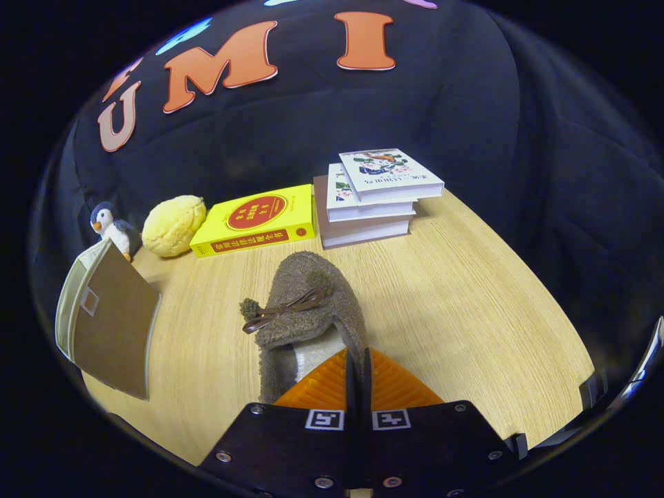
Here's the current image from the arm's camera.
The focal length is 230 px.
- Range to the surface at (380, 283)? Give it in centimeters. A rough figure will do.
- 32 centimeters
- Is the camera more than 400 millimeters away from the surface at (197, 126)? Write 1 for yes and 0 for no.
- 1
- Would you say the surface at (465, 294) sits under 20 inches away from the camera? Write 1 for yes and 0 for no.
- 1
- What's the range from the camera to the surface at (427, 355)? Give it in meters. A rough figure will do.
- 0.21 meters
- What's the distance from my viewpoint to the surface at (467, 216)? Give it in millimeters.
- 422 millimeters
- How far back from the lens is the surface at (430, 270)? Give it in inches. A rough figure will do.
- 13 inches
